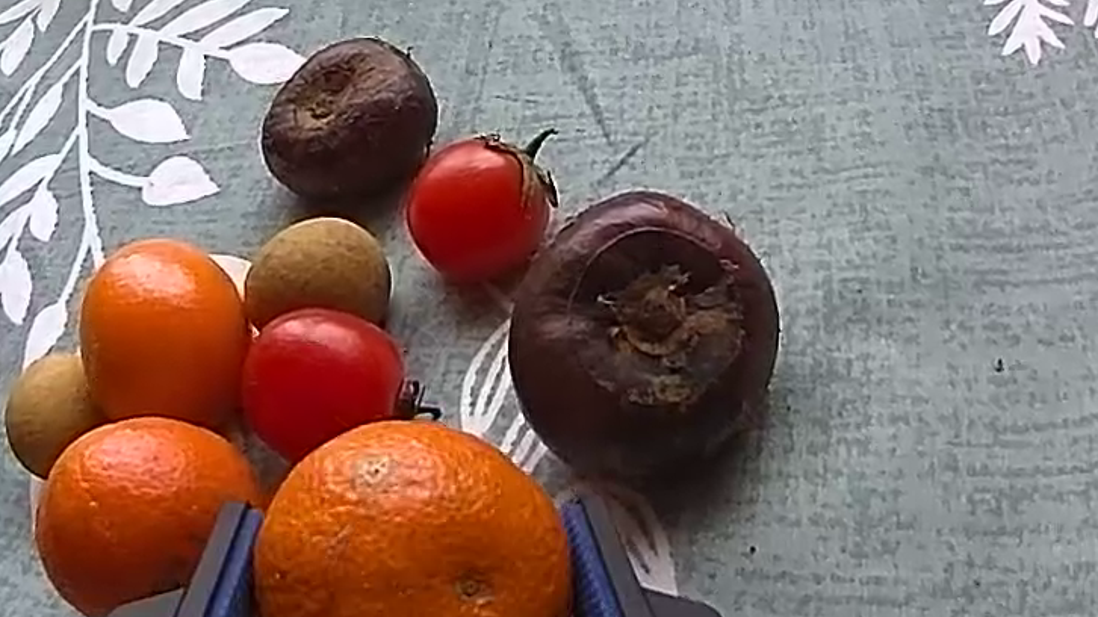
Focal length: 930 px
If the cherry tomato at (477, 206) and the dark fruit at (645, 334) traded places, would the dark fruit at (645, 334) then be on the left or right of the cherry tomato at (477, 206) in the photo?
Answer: Left.
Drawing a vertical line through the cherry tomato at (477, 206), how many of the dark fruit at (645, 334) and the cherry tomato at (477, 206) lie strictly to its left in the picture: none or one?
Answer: None.
